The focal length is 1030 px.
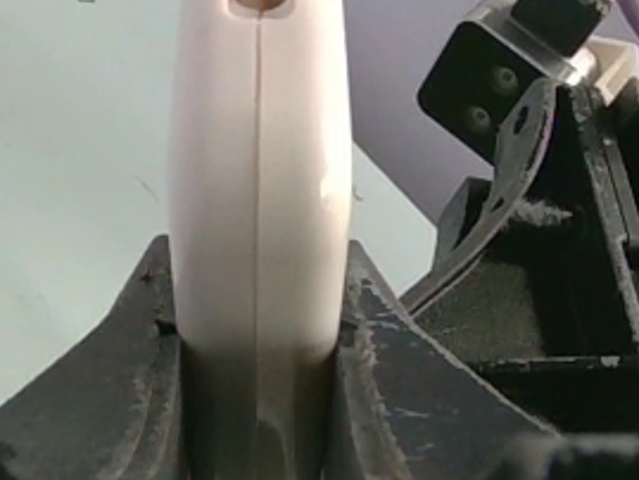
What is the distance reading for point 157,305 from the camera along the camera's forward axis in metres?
0.11

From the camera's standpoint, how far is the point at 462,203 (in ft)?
0.93

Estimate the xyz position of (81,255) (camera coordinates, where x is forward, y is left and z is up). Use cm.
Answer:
(64.1, 15.0, -0.9)

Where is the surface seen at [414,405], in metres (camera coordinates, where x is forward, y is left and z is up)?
(0.090, -0.008, -0.014)

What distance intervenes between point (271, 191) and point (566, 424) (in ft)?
0.44

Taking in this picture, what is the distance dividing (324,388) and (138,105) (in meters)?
0.69

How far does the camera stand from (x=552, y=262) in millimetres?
225

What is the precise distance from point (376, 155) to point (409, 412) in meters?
0.87

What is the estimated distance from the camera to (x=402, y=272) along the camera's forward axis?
0.81 meters

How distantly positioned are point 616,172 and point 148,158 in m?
0.54

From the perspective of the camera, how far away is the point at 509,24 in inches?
11.54

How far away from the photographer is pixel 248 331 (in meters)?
0.10

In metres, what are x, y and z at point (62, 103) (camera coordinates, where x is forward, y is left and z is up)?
(0.726, 0.186, 0.099)

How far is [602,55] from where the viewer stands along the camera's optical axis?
295 millimetres

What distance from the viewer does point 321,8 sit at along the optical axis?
98 mm

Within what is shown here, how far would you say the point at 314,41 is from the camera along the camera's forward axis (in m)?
0.10

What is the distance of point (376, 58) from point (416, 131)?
3.04 inches

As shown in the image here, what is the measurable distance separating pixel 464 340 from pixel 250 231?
0.407 feet
